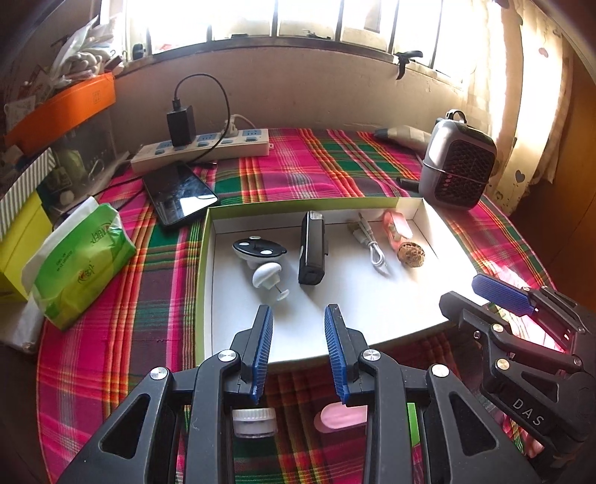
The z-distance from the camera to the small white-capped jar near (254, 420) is 0.105 m.
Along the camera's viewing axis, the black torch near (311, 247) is 0.190 m out.
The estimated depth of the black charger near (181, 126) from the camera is 0.306 m.
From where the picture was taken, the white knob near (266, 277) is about 0.174 m away.
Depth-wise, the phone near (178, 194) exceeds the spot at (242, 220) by 0.040 m.
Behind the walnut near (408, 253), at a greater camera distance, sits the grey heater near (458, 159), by 0.032 m.
